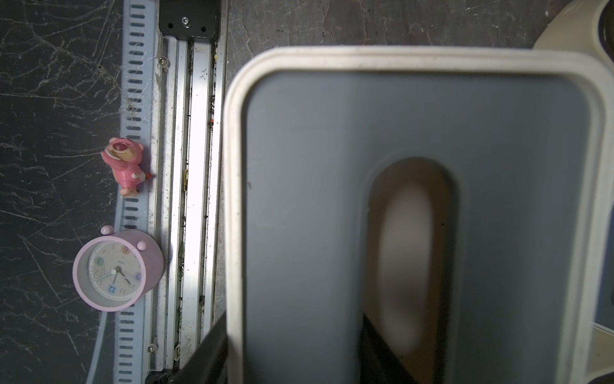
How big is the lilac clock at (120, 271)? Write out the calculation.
Physical span ≈ 8.3 cm
Opposite edges: (90, 240), (143, 294)
Span in the image = √((143 − 90)² + (294 − 240)²) = 76 px
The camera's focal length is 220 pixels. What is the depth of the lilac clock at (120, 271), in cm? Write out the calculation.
Distance from the camera = focal length × physical span / span in the image = 220 × 8.3 / 76 = 24.0 cm
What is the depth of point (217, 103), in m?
0.280
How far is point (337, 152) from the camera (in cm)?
6.8
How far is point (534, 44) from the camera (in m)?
0.291
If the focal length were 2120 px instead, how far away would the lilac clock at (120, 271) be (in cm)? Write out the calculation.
Distance from the camera = focal length × physical span / span in the image = 2120 × 8.3 / 76 = 231.5 cm
